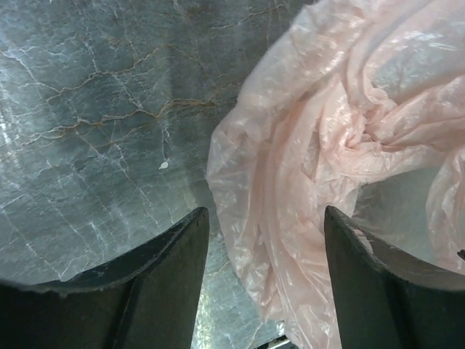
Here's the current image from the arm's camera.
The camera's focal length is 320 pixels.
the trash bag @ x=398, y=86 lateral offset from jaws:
Right 8.1 centimetres.
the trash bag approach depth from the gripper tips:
8.1 centimetres.
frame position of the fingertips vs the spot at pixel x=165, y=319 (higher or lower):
Higher.
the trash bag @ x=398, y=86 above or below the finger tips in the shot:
Above.
